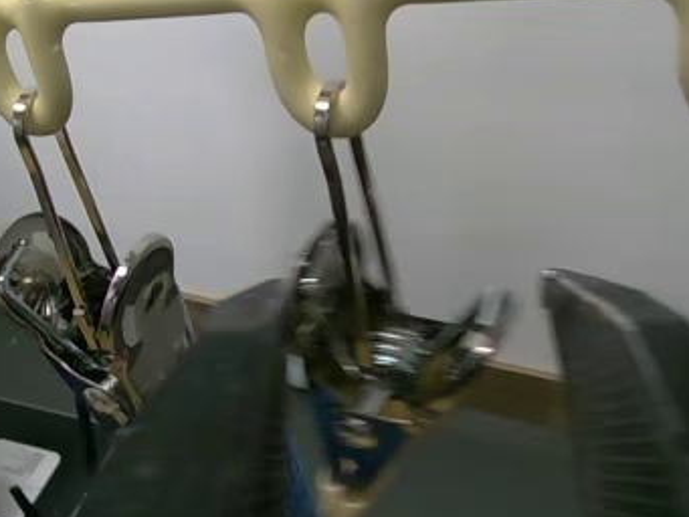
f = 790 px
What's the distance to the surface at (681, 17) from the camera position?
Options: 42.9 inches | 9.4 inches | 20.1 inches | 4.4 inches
4.4 inches

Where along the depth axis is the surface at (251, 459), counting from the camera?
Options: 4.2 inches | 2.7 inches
2.7 inches

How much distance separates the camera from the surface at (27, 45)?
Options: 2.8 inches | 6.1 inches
6.1 inches

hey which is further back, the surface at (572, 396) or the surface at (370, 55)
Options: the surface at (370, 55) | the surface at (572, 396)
the surface at (370, 55)

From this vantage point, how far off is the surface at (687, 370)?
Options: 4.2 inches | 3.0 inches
3.0 inches

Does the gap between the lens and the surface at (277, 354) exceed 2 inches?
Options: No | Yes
Yes

